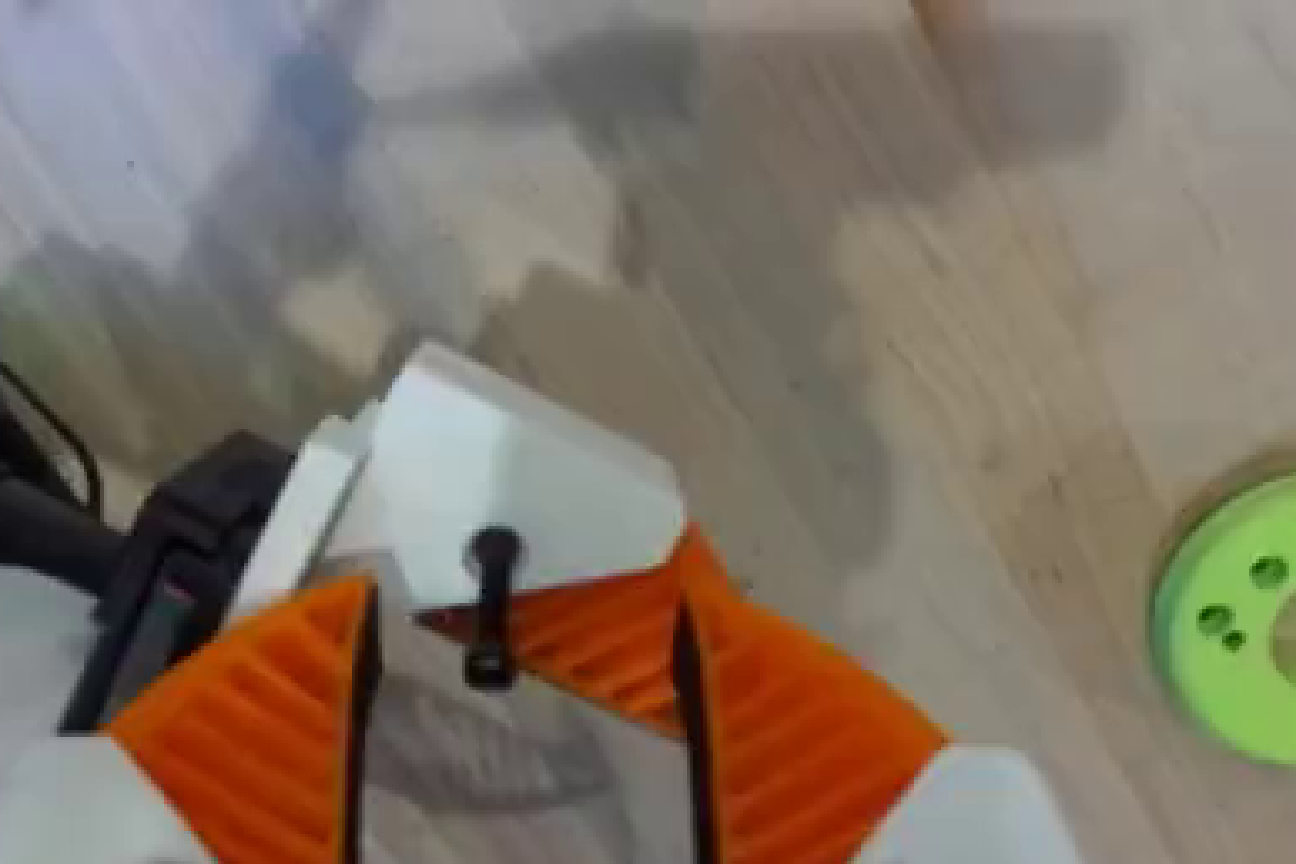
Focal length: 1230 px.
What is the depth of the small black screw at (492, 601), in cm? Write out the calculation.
Real span ≈ 2.7 cm
Endpoints: (490, 688), (494, 527)
Span in the image = √((494 − 490)² + (688 − 527)²) = 161 px
Depth = focal length × real span / span in the image = 1230 × 2.7 / 161 = 20.6 cm
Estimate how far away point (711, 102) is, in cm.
33.6
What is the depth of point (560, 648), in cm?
20.8
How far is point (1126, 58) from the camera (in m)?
0.321
